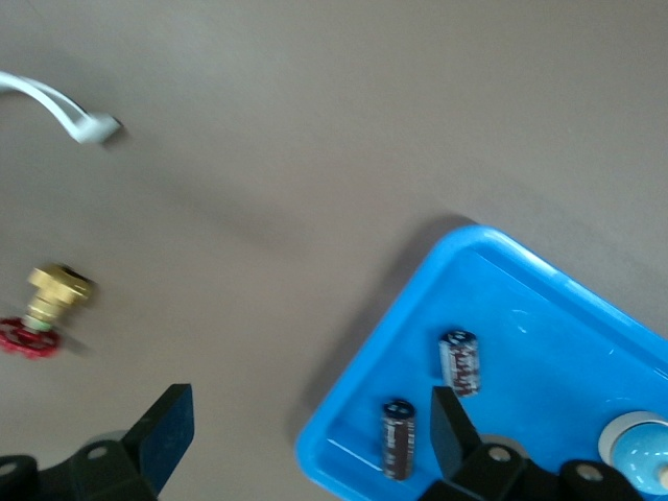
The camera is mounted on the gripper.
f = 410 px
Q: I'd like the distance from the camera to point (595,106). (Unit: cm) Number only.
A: 29.9
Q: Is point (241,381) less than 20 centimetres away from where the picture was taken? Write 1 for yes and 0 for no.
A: 0
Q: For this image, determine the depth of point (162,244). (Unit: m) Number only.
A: 0.343
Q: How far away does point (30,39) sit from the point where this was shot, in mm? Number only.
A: 314
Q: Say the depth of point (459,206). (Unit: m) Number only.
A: 0.321
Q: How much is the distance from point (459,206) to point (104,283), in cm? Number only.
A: 31.0
